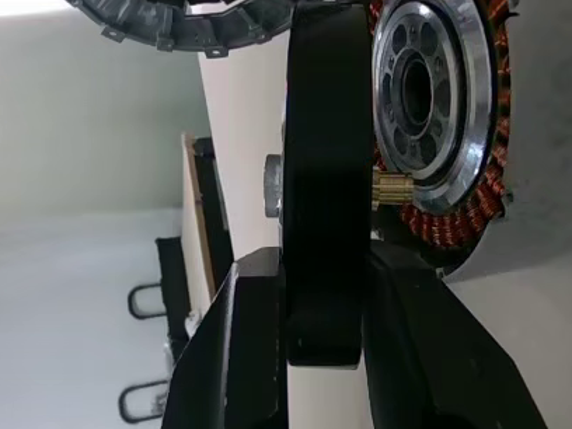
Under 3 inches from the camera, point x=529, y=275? no
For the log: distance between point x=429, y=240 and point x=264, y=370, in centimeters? Straight line: 8.2 centimeters.
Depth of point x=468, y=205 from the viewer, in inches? Maybe 4.8 inches.
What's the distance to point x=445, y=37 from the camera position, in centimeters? Roughly 12.0 centimeters from the viewpoint.
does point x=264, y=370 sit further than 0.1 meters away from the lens no
